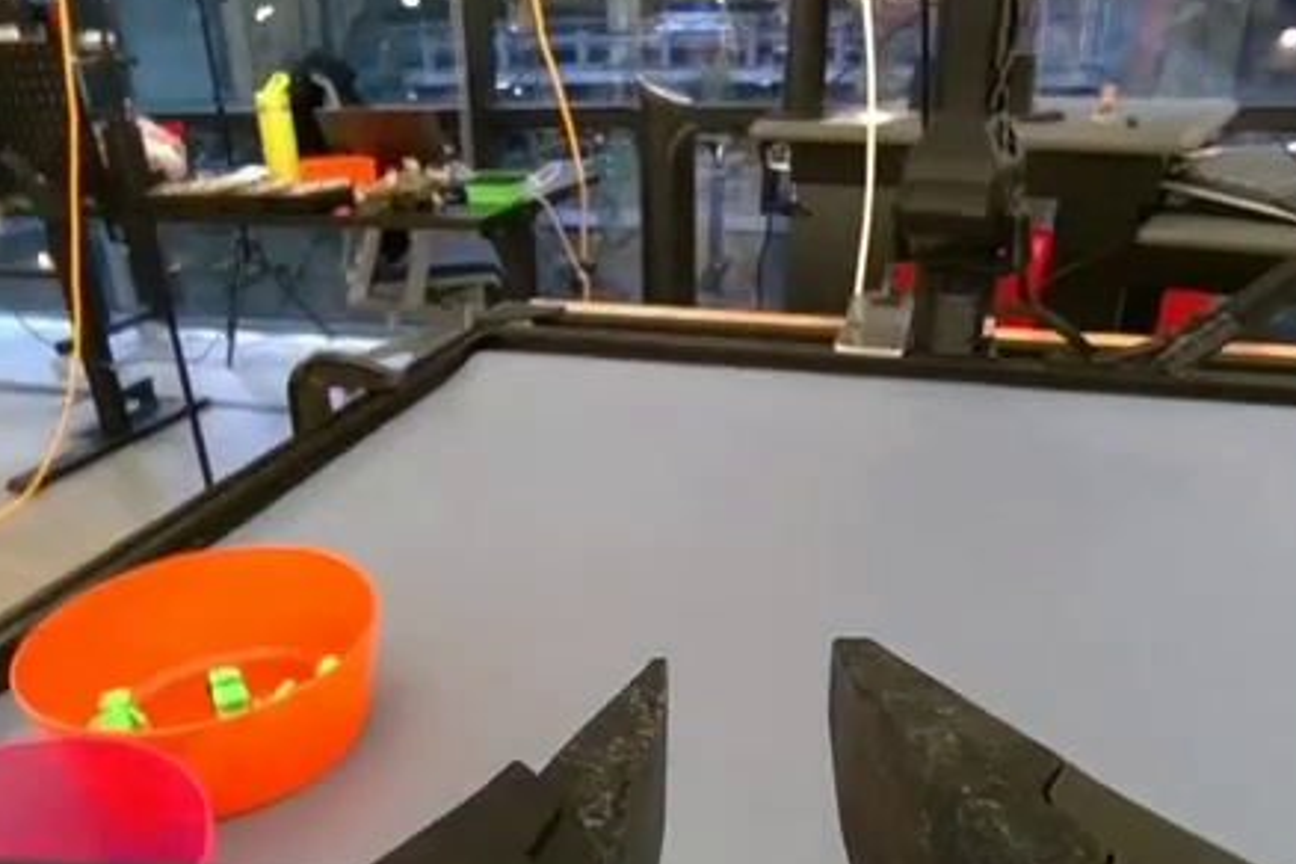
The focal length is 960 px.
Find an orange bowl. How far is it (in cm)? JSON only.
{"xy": [258, 611], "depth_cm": 38.2}
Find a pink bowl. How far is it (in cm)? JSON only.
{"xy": [81, 803], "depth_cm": 28.0}
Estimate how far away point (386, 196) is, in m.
2.17
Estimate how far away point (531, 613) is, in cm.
41.9
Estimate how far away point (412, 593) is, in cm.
43.7
